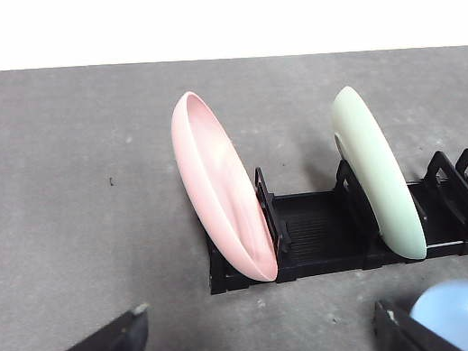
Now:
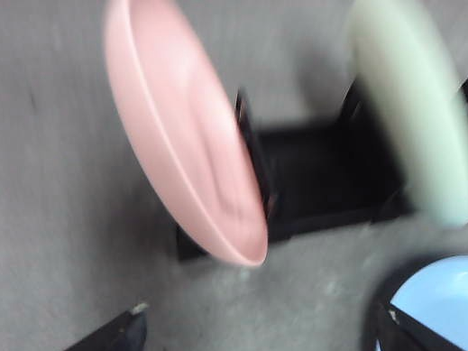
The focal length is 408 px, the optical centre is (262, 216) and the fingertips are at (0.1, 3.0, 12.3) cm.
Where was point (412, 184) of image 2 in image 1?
[381, 230]
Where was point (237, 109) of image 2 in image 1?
[255, 182]
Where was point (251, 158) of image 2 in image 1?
[265, 216]
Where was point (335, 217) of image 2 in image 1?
[332, 262]
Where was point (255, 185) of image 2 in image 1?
[268, 235]
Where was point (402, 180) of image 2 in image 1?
[376, 230]
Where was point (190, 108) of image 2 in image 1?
[223, 182]
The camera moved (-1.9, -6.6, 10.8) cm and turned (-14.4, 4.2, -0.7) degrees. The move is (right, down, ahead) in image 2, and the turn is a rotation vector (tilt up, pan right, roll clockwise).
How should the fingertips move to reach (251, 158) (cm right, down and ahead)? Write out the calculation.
Same point in image 1: (265, 216)
Lens distortion: small
Without the rotation = (265, 216) rotated by (14.4, -4.2, 0.7) degrees = (235, 111)
Parallax in y = 111 - 158 = -47 px
Pixels from centre = 111 - 216 = -105 px
Depth = (focal length * move down - pixels from centre * move ahead) / parallax = (408 * (-6.6) - (-105) * 10.8) / (-47) = (-2692.8 - (-1134)) / (-47) = -1558.8 / (-47) = 33.2 cm
Right of the camera = (x - centre x) * depth / focal length = (251 - 262) * 33.2 / 408 = -0.9 cm
Down from the camera = (y - centre y) * depth / focal length = (158 - 216) * 33.2 / 408 = -4.7 cm
Offset = (right, down, depth) - fingertips = (-0.9, -4.7, 33.2) - (0.1, 3.0, 12.3) = (-1.0, -7.7, 20.9) cm
If I closed now, would that point be between the fingertips? no
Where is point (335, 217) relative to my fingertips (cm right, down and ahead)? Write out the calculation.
Same point in image 1: (332, 262)
Lens distortion: small
Without the rotation = (332, 262) rotated by (14.4, -4.2, 0.7) degrees = (302, 160)
Parallax in y = 160 - 217 = -57 px
Pixels from centre = 160 - 216 = -56 px
Depth = (focal length * move down - pixels from centre * move ahead) / parallax = (408 * (-6.6) - (-56) * 10.8) / (-57) = (-2692.8 - (-604.8)) / (-57) = -2088 / (-57) = 36.6 cm
Right of the camera = (x - centre x) * depth / focal length = (335 - 262) * 36.6 / 408 = 6.5 cm
Down from the camera = (y - centre y) * depth / focal length = (217 - 216) * 36.6 / 408 = 0.1 cm
Offset = (right, down, depth) - fingertips = (6.5, 0.1, 36.6) - (0.1, 3.0, 12.3) = (6.4, -2.9, 24.3) cm
If I closed now, would that point be between the fingertips? no
